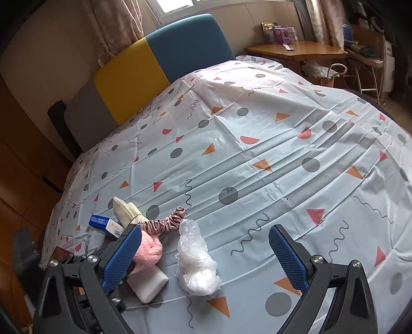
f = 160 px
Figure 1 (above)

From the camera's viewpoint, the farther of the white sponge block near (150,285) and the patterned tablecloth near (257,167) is the patterned tablecloth.
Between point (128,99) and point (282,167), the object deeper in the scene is point (128,99).
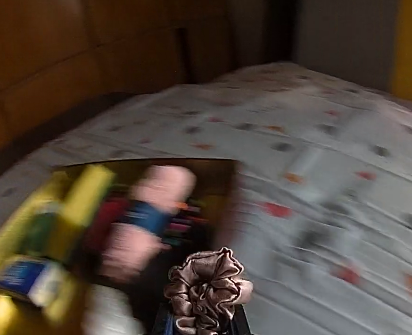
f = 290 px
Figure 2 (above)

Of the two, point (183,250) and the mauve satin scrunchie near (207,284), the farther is point (183,250).
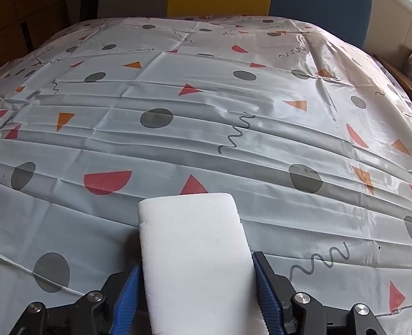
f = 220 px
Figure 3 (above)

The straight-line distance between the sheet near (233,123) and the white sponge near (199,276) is 14.2 cm.
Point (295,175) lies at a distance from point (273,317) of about 11.7 cm.
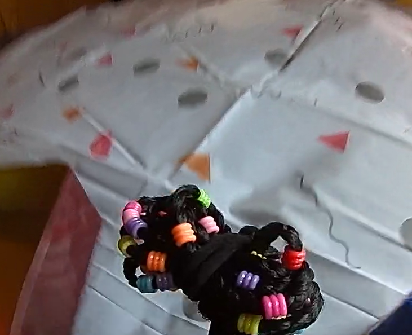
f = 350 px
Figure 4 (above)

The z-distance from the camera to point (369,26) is 37.7 cm.
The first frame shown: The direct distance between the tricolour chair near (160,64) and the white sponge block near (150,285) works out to 87.4 cm.
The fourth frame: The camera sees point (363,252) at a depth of 19.2 cm.
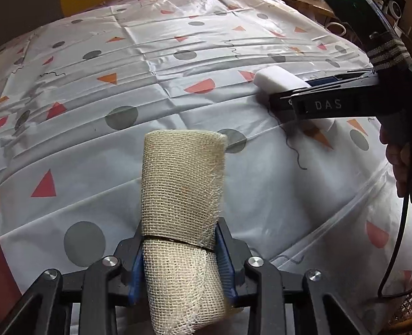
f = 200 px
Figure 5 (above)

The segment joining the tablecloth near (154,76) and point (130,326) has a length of 23.5 cm.
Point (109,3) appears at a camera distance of 51.2 cm.
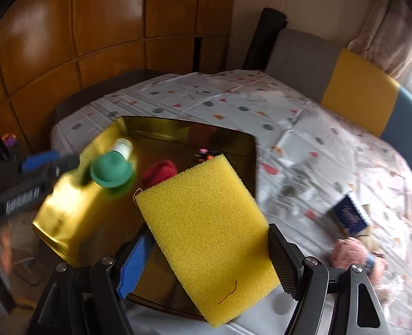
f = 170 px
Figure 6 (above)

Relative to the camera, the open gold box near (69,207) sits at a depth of 21.6 cm.
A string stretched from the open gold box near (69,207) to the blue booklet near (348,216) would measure 47.1 cm.
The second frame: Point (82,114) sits 82.2 cm from the camera.
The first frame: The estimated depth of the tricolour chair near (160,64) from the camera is 62.7 cm.
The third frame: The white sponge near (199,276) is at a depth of 9.1 cm.
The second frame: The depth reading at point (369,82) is 80.9 cm.
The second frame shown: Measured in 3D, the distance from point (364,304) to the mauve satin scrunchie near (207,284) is 18.6 cm.
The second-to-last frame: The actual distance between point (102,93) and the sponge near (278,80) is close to 18.8 cm.
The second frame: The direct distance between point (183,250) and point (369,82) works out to 86.0 cm.
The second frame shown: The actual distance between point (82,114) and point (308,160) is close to 68.4 cm.
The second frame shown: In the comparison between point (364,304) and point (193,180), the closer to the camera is point (364,304).
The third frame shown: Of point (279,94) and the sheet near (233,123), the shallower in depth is the sheet near (233,123).
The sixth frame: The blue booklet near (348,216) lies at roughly 21.3 cm from the camera.
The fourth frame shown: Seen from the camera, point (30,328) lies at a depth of 14.0 cm.
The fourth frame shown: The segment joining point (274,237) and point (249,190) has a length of 13.3 cm.
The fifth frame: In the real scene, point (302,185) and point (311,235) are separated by 4.1 cm, point to point.
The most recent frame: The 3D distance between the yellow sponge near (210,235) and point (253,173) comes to 15.6 cm.
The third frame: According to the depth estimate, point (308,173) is 16.4 cm from the camera.
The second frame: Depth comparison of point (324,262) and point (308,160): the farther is point (308,160).
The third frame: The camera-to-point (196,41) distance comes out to 38.3 cm.
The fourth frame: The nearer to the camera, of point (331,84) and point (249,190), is point (249,190).
